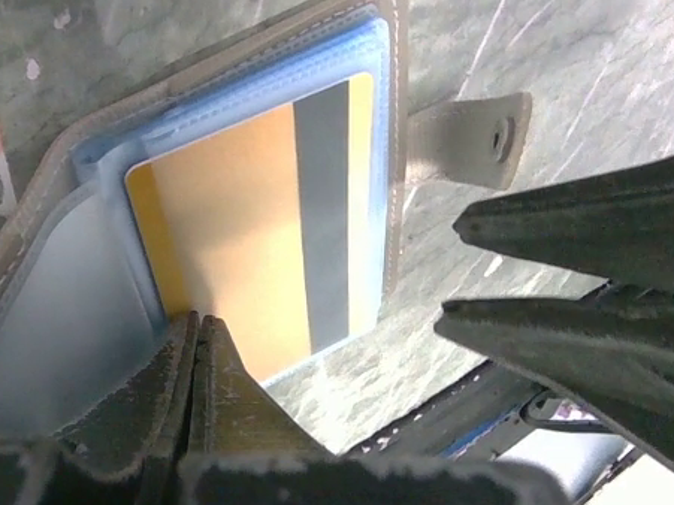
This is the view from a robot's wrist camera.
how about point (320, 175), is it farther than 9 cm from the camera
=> yes
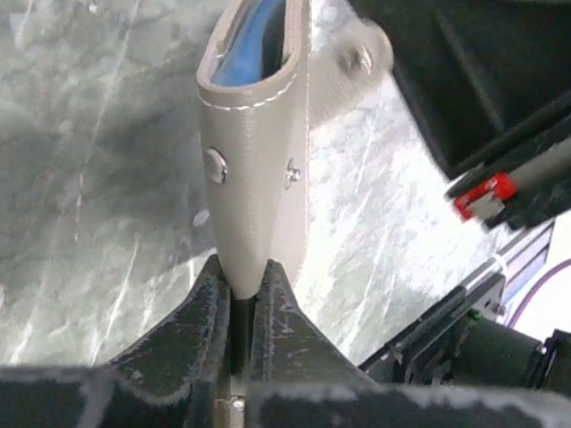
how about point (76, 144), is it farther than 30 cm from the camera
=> no
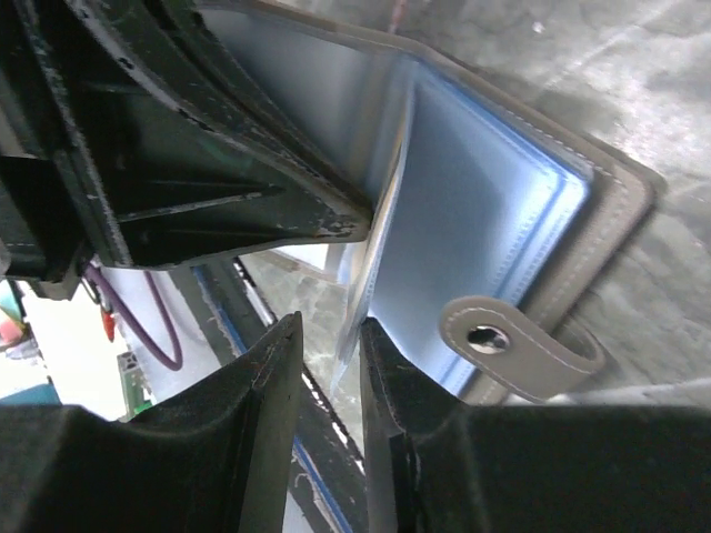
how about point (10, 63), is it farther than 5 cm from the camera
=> yes
